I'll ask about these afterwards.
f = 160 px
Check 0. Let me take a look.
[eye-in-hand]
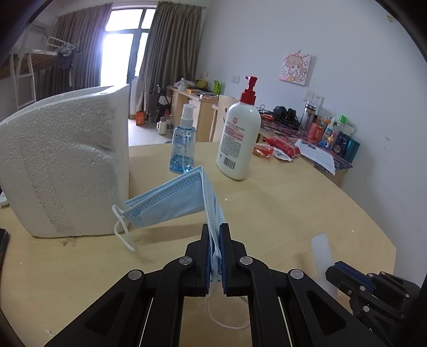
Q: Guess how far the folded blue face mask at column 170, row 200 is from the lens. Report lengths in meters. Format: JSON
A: {"answer_m": 0.154}
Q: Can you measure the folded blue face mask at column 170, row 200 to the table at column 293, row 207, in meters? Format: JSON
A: {"answer_m": 0.234}
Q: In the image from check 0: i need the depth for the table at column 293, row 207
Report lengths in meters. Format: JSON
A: {"answer_m": 0.286}
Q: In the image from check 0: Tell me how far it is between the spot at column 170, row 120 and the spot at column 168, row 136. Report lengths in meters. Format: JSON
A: {"answer_m": 0.260}
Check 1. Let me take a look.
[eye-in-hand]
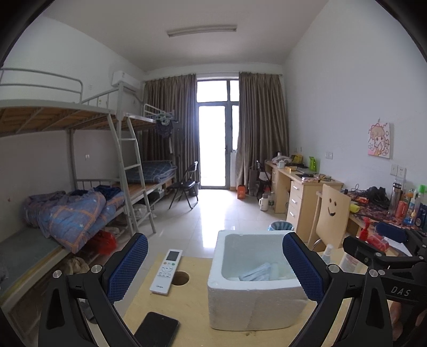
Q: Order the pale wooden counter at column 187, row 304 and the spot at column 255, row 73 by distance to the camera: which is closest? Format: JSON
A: {"answer": "pale wooden counter at column 187, row 304"}
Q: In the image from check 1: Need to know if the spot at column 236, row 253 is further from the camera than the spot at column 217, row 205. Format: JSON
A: {"answer": false}
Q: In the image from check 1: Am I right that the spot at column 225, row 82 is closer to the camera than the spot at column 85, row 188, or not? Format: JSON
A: {"answer": false}
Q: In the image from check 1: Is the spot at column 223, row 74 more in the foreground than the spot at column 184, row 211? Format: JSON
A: {"answer": false}
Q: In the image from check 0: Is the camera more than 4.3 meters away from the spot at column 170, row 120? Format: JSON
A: {"answer": false}
